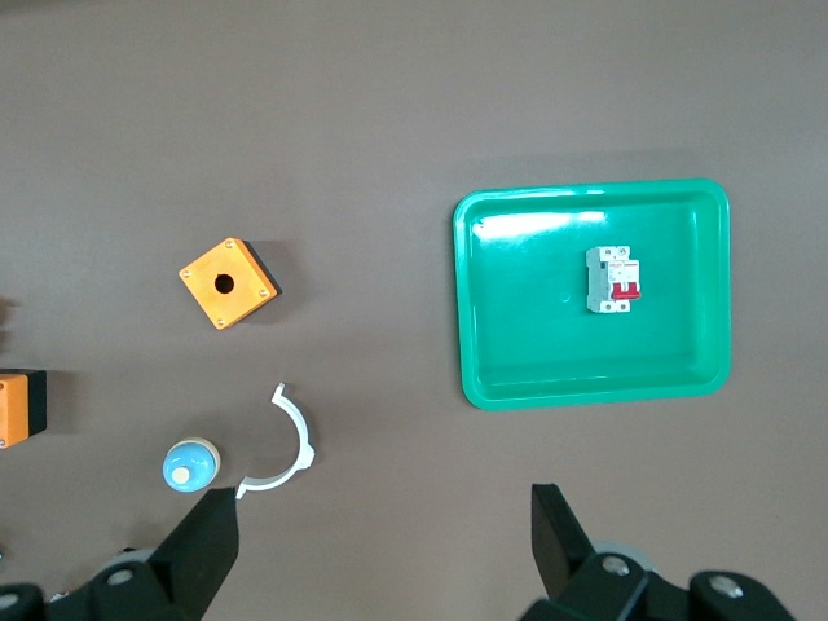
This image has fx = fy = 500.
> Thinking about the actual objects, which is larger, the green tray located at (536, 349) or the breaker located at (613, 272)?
green tray
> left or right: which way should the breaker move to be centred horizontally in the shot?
left
